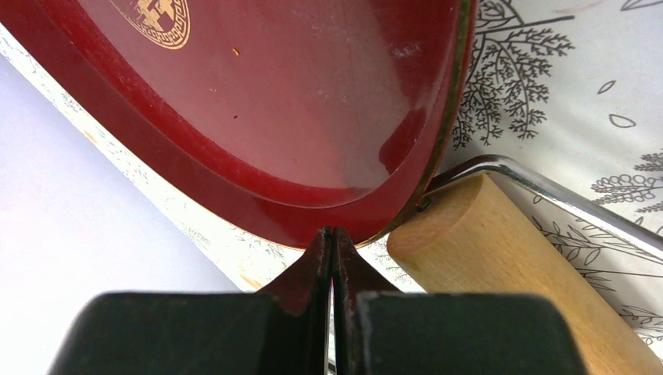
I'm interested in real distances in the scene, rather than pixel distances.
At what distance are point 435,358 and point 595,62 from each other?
0.254 feet

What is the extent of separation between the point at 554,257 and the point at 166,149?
23.5 cm

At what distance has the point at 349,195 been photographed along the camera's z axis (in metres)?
0.158

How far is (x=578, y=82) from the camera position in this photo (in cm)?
7.7

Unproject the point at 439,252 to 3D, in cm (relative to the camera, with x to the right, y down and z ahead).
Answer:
(2.9, 1.7, 9.5)

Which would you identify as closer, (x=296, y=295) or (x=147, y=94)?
(x=296, y=295)

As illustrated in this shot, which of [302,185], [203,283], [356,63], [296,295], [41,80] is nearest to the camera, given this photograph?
[296,295]

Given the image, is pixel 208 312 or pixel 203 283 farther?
pixel 203 283

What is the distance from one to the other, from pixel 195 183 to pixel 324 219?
11.2 cm

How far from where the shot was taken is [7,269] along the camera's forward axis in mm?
487

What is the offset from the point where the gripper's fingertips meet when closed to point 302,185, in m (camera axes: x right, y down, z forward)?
(-0.016, -0.022, 0.033)

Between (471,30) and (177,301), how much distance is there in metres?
0.071

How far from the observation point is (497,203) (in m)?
0.094

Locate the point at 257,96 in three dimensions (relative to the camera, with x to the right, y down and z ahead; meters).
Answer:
(-0.034, -0.042, 0.149)

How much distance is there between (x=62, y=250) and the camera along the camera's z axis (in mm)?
528

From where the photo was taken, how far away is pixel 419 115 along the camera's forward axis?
102 millimetres

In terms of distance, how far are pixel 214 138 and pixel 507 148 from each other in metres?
0.169

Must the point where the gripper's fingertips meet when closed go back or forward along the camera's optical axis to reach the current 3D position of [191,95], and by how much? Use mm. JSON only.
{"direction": "forward", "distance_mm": 40}

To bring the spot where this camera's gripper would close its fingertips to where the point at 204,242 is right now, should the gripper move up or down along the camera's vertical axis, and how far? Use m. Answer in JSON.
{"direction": "down", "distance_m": 0.060}

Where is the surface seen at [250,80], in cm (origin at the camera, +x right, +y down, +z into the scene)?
(-3.6, -4.7, 14.3)

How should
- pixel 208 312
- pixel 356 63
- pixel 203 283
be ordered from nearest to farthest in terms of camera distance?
1. pixel 208 312
2. pixel 356 63
3. pixel 203 283

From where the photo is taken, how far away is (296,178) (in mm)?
181

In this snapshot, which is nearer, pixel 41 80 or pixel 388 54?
pixel 388 54

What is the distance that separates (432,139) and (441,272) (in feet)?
0.126

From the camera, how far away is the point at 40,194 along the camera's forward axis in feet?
1.657

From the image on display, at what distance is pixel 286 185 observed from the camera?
0.192 metres

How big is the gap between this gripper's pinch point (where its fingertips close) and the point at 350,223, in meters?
0.009
